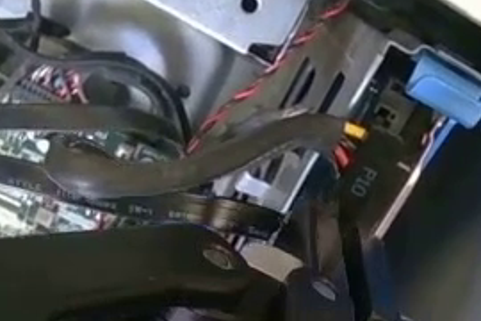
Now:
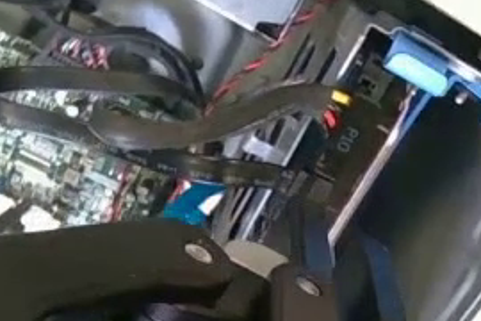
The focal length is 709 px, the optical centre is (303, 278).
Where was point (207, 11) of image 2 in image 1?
[194, 33]
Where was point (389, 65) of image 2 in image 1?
[412, 90]
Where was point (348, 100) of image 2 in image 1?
[363, 134]
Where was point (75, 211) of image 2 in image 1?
hidden
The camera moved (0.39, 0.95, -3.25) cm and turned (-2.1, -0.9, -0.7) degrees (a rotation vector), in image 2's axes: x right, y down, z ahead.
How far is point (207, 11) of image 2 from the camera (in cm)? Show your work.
Same point in image 1: (194, 33)
Lens distortion: small
With the camera's turn undone = (194, 33) rotated by (2.1, 0.9, 0.7) degrees = (207, 3)
Parallax in y = 3 - 11 = -8 px, too small to triangulate
Depth ≈ 31.4 cm
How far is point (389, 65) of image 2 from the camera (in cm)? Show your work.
Same point in image 1: (412, 90)
Lens distortion: small
With the camera's turn undone = (412, 90) rotated by (2.1, 0.9, 0.7) degrees = (427, 63)
Parallax in x = 427 - 389 = 38 px
Pixels from centre = 427 - 303 = 124 px
Depth = (focal length * move right - pixels from centre * move ahead) / parallax = (709 * 0.39 - 124 * (-3.25)) / 38 = (276.51 - (-403)) / 38 = 679.51 / 38 = 17.9 cm
